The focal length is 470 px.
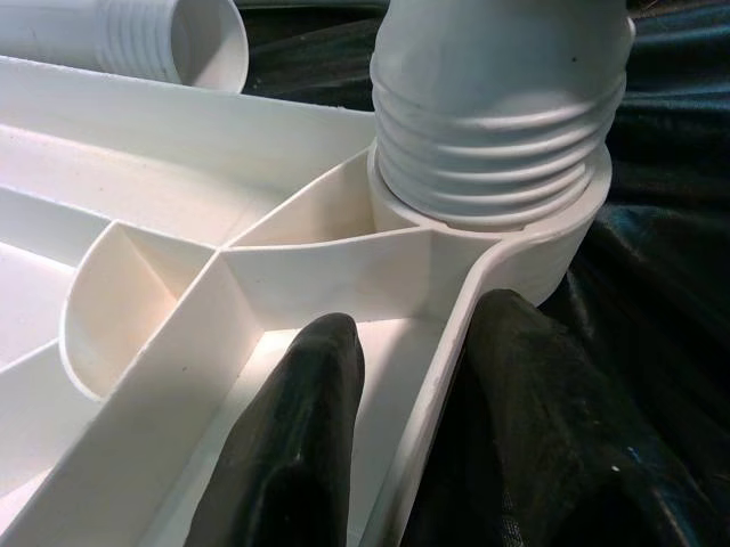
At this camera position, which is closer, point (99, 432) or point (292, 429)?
point (292, 429)

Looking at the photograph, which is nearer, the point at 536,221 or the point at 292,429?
the point at 292,429

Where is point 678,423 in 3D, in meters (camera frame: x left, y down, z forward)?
(-0.073, 0.036, 0.109)

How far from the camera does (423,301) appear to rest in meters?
0.123

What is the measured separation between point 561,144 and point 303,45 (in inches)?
7.18

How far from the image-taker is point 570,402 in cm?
6.1

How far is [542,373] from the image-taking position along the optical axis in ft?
0.218

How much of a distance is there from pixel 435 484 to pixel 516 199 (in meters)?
0.062

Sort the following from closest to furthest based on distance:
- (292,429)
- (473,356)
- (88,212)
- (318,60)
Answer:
(292,429) → (473,356) → (88,212) → (318,60)

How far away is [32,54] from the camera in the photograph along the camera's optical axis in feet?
0.638

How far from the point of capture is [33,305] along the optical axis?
0.158 m

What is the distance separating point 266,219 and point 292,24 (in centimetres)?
16.1

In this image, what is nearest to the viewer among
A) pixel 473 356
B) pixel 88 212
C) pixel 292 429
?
pixel 292 429

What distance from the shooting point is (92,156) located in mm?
206

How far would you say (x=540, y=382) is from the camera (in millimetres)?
65

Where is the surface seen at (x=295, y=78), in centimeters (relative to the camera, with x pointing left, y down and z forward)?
(3.3, -8.8, 20.8)

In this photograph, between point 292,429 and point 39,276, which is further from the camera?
point 39,276

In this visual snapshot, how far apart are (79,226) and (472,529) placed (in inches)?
5.60

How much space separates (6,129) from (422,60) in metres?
0.233

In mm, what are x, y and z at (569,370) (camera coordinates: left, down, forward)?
(-28, 14, 66)

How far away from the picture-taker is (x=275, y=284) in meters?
0.123

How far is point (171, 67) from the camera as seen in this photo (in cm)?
18.7

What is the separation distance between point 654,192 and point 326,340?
12.8 cm
